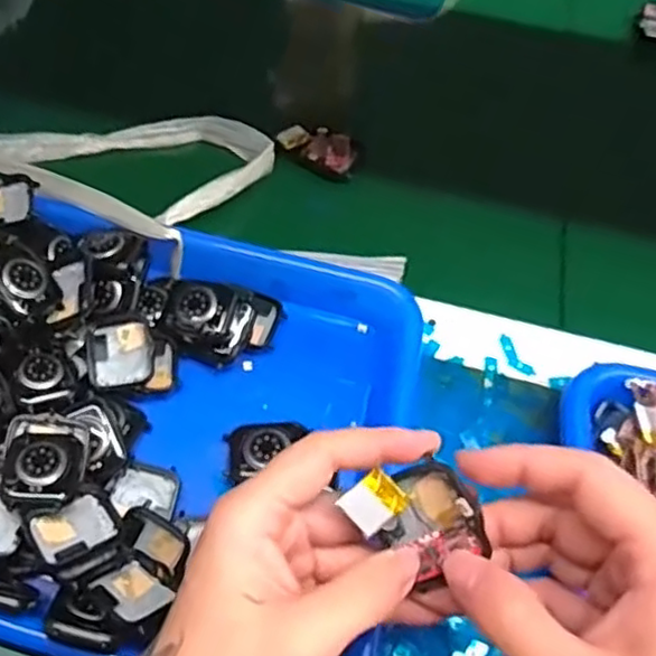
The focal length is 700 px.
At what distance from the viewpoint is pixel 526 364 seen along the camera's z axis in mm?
457

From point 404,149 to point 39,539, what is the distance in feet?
3.532

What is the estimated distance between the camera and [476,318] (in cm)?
47.3

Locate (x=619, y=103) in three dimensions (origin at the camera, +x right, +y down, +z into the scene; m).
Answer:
(0.383, -0.308, 1.108)

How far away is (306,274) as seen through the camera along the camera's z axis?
43.8 cm

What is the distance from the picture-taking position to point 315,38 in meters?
1.232

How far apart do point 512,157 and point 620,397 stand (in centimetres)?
84.5

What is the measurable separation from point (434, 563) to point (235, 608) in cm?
8.0

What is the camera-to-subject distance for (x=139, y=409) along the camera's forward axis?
385 mm

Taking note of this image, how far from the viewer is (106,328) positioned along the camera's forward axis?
39.0 centimetres

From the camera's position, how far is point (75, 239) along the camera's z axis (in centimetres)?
41.4

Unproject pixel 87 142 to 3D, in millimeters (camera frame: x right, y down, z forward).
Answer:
(-173, -132, 484)

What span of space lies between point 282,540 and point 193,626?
4.7cm

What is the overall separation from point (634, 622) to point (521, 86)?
1.056 metres

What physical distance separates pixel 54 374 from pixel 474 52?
100.8cm

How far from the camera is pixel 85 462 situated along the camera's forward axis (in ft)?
1.102

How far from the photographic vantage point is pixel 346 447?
0.269 metres

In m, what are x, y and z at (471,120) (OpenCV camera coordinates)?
(0.212, -0.329, 1.223)
